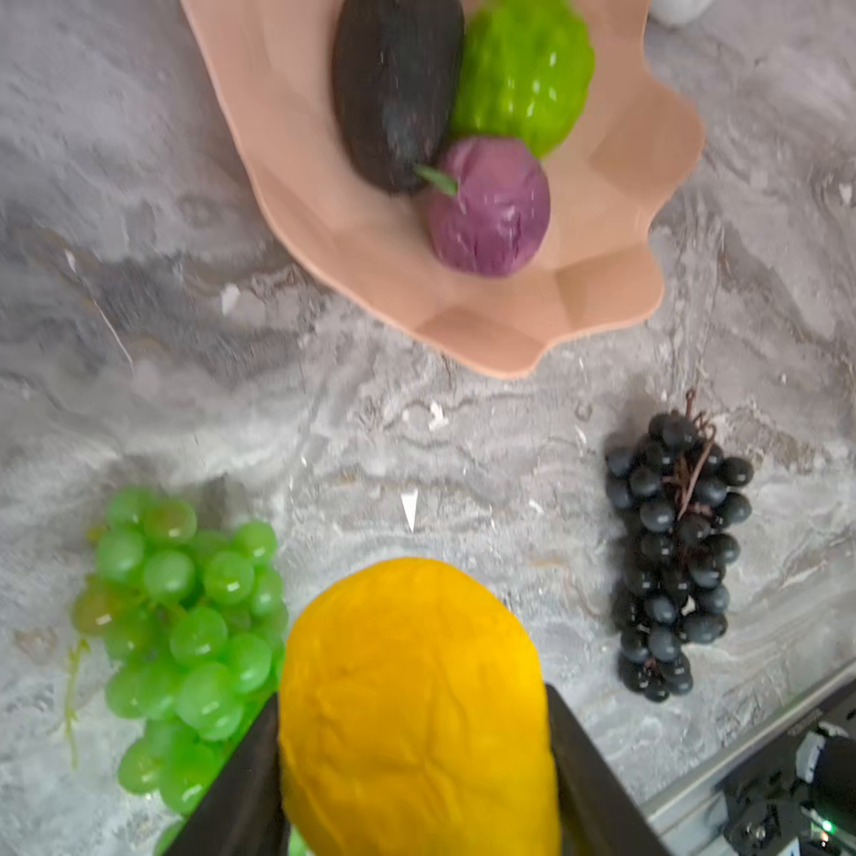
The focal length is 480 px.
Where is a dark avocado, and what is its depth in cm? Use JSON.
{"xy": [396, 43], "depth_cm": 19.9}
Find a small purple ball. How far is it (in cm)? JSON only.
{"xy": [487, 224], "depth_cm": 21.2}
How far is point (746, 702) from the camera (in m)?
0.370
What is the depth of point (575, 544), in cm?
30.4
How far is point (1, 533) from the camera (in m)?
0.189
